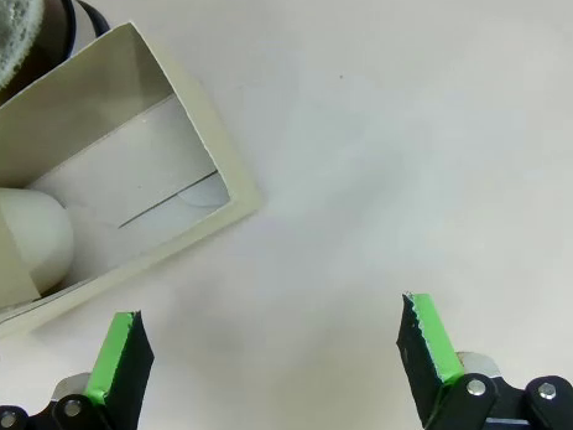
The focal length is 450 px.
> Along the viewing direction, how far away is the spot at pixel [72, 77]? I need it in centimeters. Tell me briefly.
The spot at pixel [72, 77] appears at a camera distance of 18.0 centimeters.
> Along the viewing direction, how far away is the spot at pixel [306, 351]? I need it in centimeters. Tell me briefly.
The spot at pixel [306, 351] appears at a camera distance of 23.6 centimeters.
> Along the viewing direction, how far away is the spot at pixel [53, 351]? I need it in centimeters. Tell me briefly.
The spot at pixel [53, 351] appears at a camera distance of 25.0 centimeters.
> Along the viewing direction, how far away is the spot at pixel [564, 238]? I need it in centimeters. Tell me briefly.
The spot at pixel [564, 238] appears at a camera distance of 22.4 centimeters.
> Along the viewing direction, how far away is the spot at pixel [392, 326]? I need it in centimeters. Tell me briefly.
The spot at pixel [392, 326] appears at a camera distance of 23.2 centimeters.
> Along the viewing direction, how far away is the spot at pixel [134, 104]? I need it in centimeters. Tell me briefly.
The spot at pixel [134, 104] appears at a camera distance of 23.4 centimeters.
